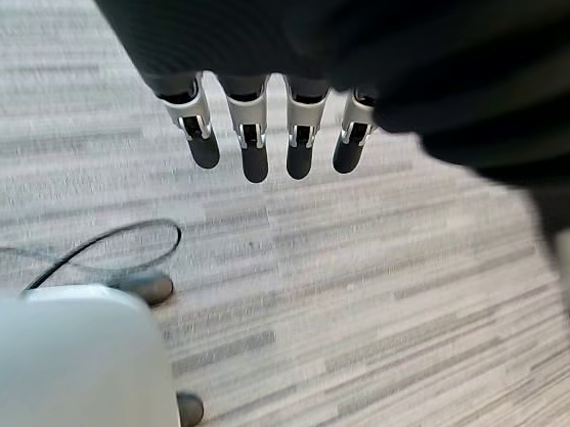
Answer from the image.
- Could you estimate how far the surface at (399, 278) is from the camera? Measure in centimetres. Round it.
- 66 centimetres
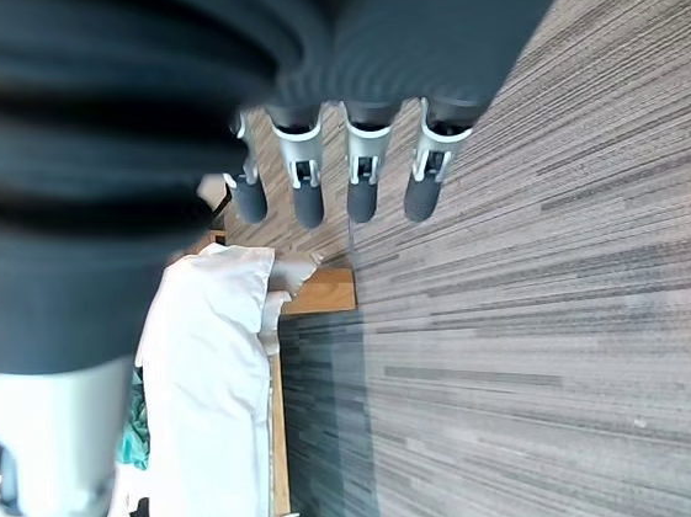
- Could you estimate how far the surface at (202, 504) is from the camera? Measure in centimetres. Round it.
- 79 centimetres
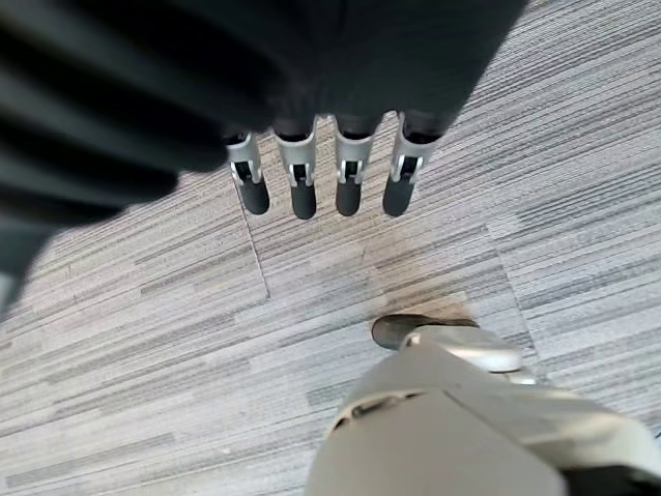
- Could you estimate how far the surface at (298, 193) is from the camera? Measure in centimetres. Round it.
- 18 centimetres
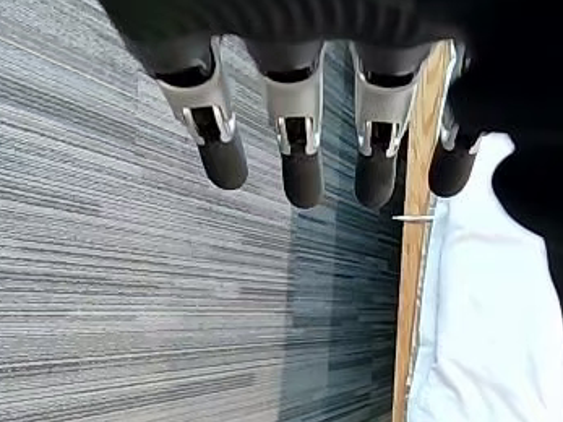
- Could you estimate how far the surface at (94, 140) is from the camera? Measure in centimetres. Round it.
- 72 centimetres
